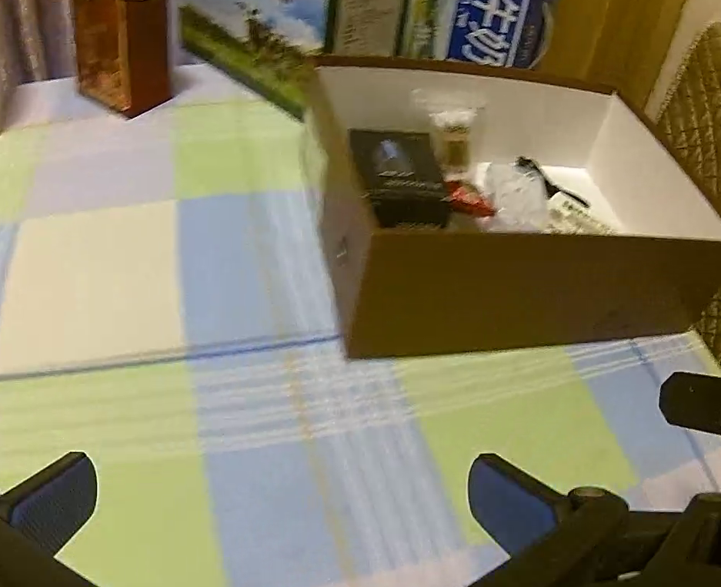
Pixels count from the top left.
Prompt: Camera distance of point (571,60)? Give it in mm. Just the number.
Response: 870

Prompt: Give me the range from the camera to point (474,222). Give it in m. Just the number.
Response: 0.505

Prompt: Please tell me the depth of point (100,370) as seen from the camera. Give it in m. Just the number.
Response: 0.367

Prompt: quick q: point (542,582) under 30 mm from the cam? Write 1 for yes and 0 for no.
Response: 0

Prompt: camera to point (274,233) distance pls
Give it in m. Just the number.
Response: 0.487

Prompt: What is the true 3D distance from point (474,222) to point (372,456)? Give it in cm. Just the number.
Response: 24.0

